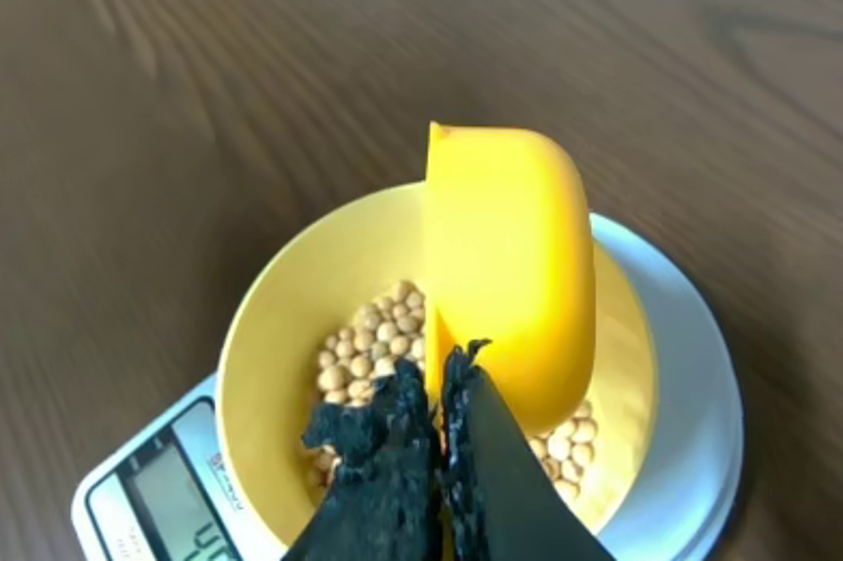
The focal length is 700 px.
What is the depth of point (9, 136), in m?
0.397
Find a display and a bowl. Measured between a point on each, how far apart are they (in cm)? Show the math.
Display: pixel (166, 471), depth ≈ 24.6 cm
Bowl: pixel (358, 250), depth ≈ 23.5 cm
Offset across the image ≈ 10.5 cm
Depth offset = 24.6 − 23.5 = 1.1 cm
Total distance = √(offset across the image² + depth offset²) = √(10.5² + 1.1²) = 10.6 cm
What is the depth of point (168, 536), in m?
0.234
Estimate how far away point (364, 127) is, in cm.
36.6
